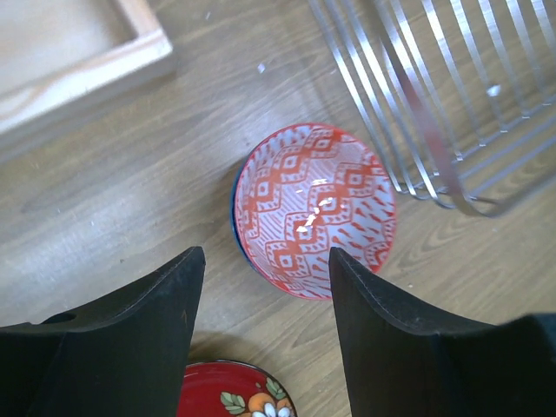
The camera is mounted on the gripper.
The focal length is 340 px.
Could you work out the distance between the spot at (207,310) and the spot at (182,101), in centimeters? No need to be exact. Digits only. 17
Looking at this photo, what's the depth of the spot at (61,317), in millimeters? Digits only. 76
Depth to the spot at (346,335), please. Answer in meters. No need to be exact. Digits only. 0.11
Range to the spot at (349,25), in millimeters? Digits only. 303
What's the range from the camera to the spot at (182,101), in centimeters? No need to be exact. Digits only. 27
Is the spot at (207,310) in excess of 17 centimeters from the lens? yes
